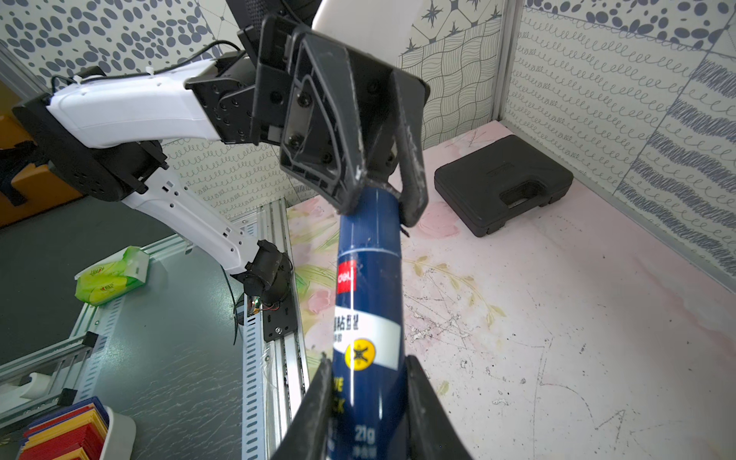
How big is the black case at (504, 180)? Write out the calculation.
True size ≈ 23.9 cm
Edge pixels: (451, 207), (549, 158)
Apparent size = √((549 − 451)² + (207 − 158)²) = 110 px
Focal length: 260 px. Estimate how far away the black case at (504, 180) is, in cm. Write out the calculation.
Depth = focal length × true size / apparent size = 260 × 23.9 / 110 = 56.5 cm
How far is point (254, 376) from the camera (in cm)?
49.5
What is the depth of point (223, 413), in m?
0.47
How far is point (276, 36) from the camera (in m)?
0.13
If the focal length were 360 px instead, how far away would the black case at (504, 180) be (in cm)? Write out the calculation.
Depth = focal length × true size / apparent size = 360 × 23.9 / 110 = 78.2 cm
